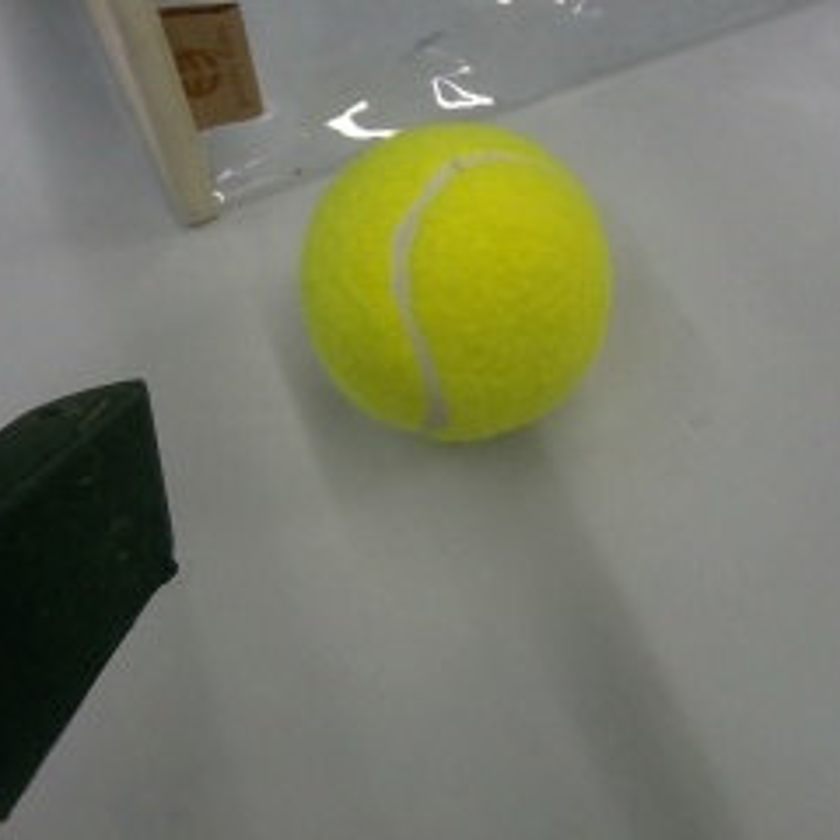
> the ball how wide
6.0cm
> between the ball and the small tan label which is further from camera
the small tan label
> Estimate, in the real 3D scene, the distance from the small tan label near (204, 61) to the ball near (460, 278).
9.3cm
